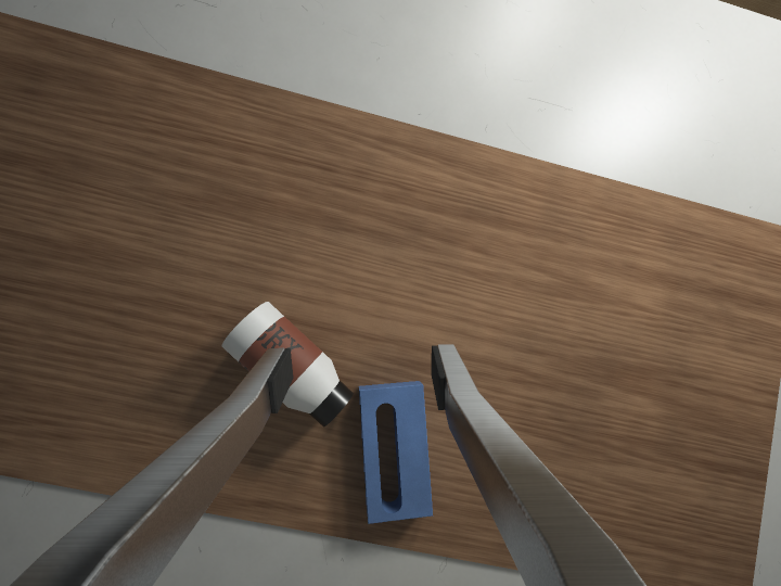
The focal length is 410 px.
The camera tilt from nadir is 7 deg.
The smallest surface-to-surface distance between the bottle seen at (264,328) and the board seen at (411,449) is 0.4 centimeters.
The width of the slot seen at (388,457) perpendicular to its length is 1.4 centimeters.
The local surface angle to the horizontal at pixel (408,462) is 0 deg.
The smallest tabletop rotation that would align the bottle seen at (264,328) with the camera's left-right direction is 43 deg.
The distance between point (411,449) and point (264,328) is 13.3 centimeters.
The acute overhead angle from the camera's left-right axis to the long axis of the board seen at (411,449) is 86 deg.
